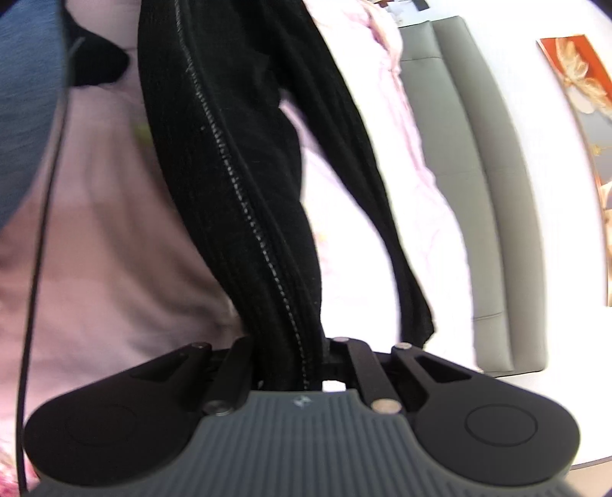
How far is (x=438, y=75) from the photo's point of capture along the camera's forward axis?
1.203 metres

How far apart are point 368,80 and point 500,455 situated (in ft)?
3.345

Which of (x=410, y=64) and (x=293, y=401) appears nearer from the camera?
(x=293, y=401)

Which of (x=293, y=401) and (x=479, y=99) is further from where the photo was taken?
(x=479, y=99)

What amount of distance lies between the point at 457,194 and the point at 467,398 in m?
1.363

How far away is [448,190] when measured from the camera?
1.197 meters

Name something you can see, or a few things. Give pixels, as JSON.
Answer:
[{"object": "thin black cable", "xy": [42, 229]}]

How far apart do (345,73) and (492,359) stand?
1390 millimetres

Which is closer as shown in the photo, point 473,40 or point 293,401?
point 293,401

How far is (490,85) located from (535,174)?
0.535 meters

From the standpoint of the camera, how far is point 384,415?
2.11 inches

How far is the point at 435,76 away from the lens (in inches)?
47.58

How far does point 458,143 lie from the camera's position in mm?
1183

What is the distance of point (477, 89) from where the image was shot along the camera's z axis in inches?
44.30

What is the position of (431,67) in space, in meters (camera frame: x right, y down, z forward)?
(0.713, -1.051, 1.215)

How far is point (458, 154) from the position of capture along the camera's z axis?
46.65 inches

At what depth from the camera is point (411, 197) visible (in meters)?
0.894

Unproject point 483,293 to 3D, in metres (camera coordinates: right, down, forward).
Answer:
(0.851, 0.173, 1.147)
